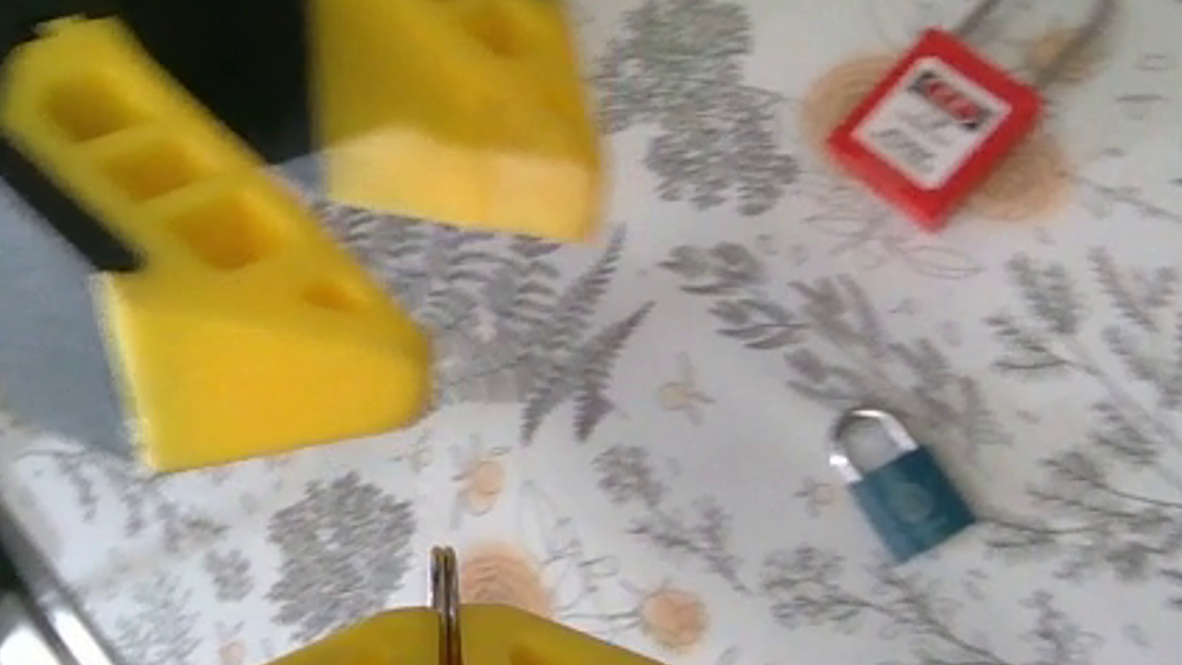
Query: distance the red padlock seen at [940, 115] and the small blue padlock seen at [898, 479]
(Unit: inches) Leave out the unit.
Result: 4.0
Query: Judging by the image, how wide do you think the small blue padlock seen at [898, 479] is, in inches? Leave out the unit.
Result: 0.9
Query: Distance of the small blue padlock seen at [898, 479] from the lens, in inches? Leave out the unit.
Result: 11.6
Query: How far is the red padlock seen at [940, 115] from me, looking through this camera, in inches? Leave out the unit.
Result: 12.0
